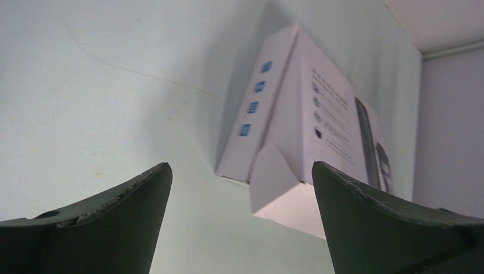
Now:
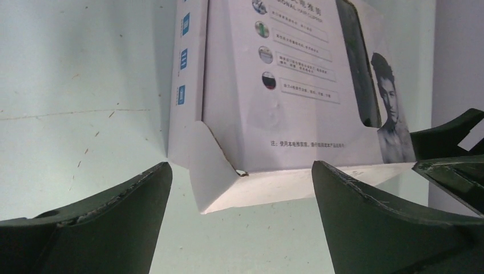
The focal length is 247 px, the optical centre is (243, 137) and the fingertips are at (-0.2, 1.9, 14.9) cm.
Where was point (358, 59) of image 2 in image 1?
[367, 142]
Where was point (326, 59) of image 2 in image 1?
[348, 133]
